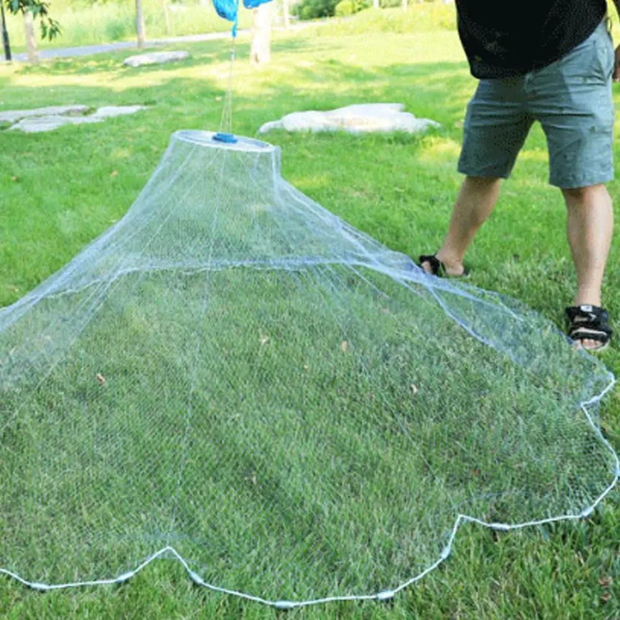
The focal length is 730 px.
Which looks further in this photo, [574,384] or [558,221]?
[558,221]

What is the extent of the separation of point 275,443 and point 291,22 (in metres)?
30.0

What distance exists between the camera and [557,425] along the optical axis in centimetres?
187

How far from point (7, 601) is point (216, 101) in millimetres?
7381

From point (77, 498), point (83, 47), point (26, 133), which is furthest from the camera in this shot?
point (83, 47)

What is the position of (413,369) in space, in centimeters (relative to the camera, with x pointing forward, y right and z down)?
(202, 29, 17)

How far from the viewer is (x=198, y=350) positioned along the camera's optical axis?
82.7 inches

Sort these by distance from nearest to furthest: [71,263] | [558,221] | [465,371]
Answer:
[465,371] < [71,263] < [558,221]

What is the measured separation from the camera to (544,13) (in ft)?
7.47

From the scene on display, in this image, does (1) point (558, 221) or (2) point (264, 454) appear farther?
(1) point (558, 221)

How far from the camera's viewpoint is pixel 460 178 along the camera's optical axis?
4434 mm

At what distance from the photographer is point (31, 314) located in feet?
7.43

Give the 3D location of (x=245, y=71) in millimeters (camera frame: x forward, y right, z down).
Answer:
(9562, -843, -3131)

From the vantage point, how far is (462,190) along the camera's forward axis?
9.57 feet

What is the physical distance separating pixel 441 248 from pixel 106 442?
1.70 m

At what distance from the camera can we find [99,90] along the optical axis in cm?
992

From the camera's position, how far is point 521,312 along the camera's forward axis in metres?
2.43

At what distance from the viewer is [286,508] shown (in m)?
1.65

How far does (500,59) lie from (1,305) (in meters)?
2.05

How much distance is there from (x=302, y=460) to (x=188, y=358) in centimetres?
51

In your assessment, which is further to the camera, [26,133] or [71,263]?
[26,133]

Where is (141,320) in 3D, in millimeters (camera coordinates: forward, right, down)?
(2240, -520, 31)

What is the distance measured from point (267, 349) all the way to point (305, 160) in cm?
303
